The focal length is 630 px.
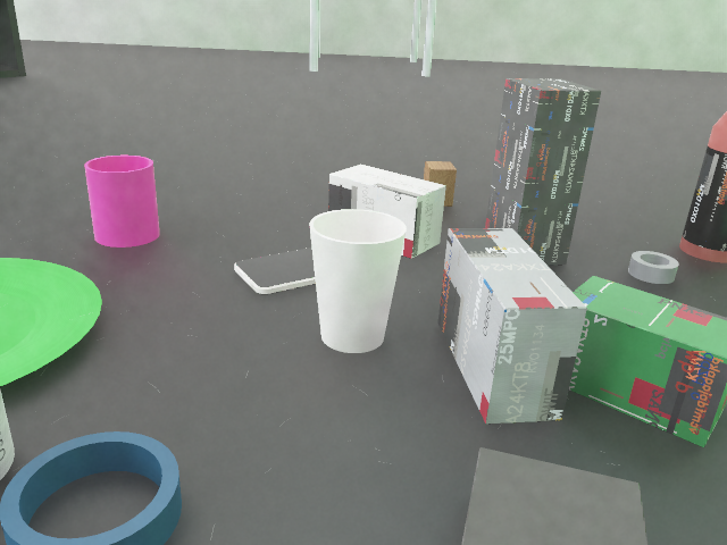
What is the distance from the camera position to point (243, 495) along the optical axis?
1.297 ft

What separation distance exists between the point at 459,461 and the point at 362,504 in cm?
7.8

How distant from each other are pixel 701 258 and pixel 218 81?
1.449 metres

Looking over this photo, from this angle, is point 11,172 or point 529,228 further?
point 11,172

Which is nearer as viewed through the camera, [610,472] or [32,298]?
[610,472]

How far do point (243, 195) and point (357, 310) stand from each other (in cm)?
44.9

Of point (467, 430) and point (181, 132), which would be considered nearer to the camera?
point (467, 430)

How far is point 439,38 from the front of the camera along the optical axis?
259.3 cm

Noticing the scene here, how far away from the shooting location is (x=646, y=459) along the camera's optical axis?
44.4 cm

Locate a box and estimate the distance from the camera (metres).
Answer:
[542,161], 0.681 metres

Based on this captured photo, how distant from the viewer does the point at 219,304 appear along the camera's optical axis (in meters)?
0.618

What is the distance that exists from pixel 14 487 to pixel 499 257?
1.203 feet

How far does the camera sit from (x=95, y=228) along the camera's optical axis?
732mm

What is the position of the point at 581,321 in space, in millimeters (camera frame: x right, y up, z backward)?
(151, -34, -442)

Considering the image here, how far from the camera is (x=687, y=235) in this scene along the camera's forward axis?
796 millimetres

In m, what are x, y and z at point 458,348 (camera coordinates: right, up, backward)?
(0.080, -0.064, -0.538)

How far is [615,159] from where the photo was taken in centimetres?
122.3

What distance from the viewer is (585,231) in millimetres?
855
